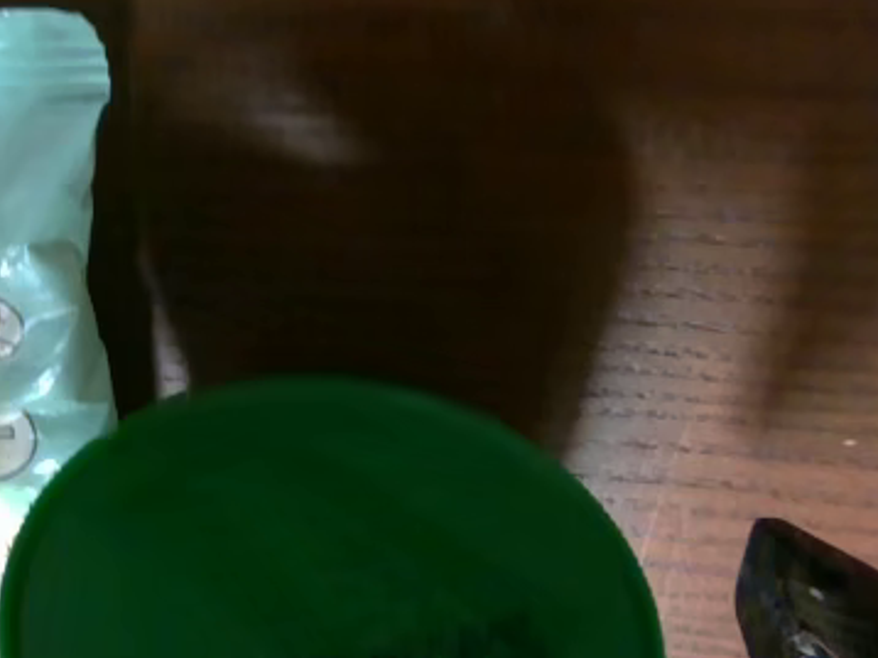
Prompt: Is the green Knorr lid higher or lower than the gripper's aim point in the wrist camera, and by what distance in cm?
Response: About 1.4 centimetres up.

